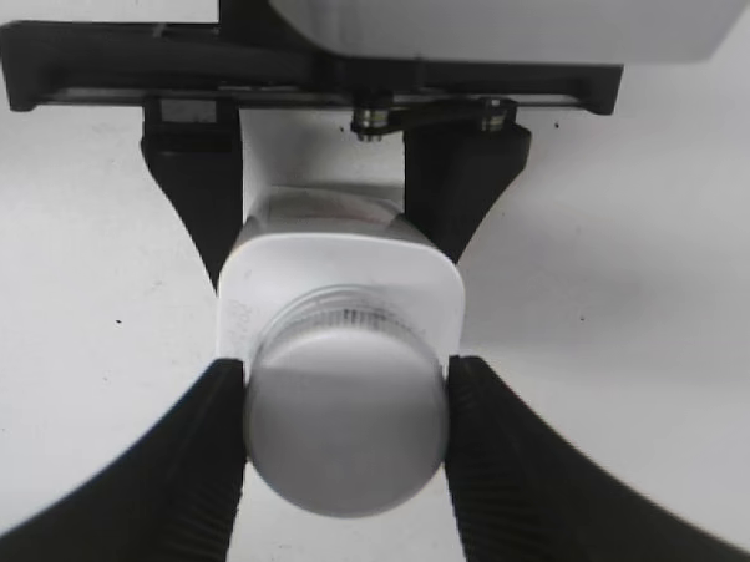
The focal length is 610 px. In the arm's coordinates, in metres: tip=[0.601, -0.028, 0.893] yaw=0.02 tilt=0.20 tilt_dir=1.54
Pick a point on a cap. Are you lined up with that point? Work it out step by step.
Cap: pixel (345, 438)
Spot straight below the gripper: (348, 404)
Error right in the image ≈ -0.001 m
Error up in the image ≈ -0.003 m
Image right, in the arm's axes = (cos(yaw), sin(yaw)) = (cos(0.02), sin(0.02)) = (1.000, 0.020)
Image up, in the arm's axes = (-sin(yaw), cos(yaw)) = (-0.020, 1.000)
Move = error right · image right + error up · image up = -0.001 · (1.000, 0.020) + (-0.003) · (-0.020, 1.000) = (-0.001, -0.003) m
Target = tip + move = (0.601, -0.028) + (-0.001, -0.003) = (0.600, -0.031) m
Length of the move = √((-0.001)² + (-0.003)²) = 0.003 m
Lined up (within 0.02 m)? 0.003 < 0.02, so yes
